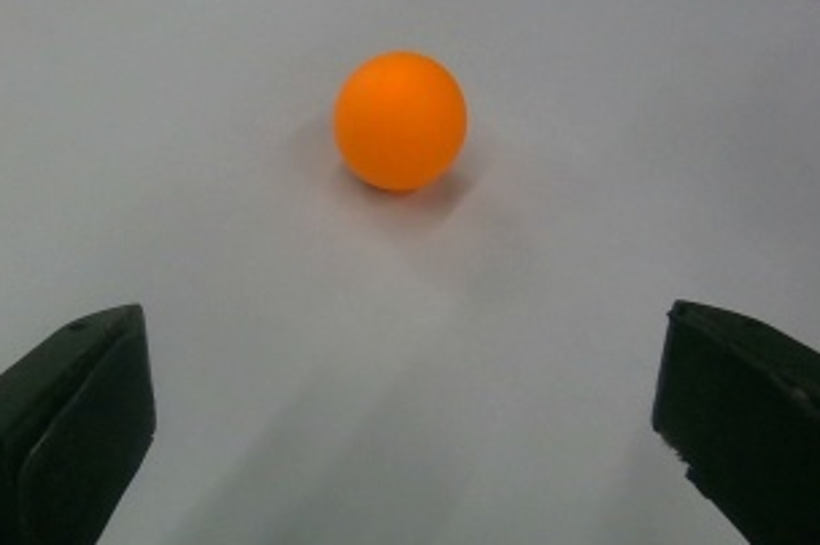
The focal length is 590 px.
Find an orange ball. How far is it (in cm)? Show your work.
Pixel: (397, 111)
Opposite edges: (400, 52), (400, 190)
Size in the image = 190 − 52 = 138 px
Real size ≈ 3.8 cm
Distance = focal length × real size / size in the image = 590 × 3.8 / 138 = 16.2 cm
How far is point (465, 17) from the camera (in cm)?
25.2
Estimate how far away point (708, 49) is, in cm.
24.8
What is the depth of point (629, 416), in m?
0.15
